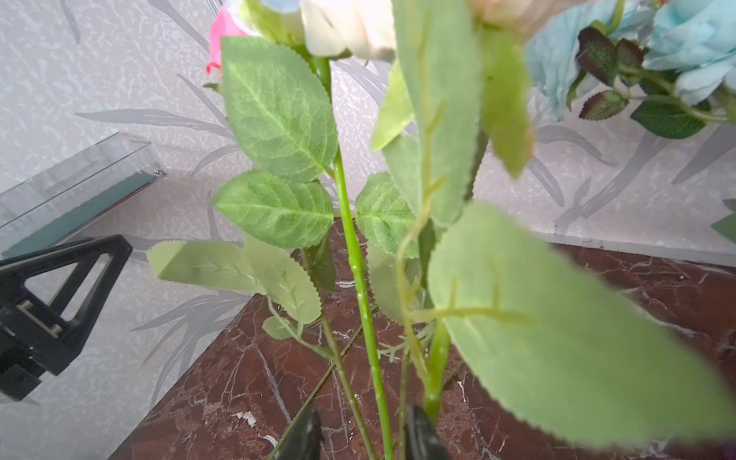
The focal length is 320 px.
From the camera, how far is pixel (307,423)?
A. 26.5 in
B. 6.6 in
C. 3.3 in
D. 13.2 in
C.
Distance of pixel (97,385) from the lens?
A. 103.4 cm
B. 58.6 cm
B.
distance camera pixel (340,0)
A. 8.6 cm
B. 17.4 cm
A.
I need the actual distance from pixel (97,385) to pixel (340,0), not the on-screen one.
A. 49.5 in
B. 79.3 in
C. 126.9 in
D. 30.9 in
D.
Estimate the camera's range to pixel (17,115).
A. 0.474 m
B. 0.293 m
A.
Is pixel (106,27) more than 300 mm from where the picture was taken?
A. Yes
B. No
A.
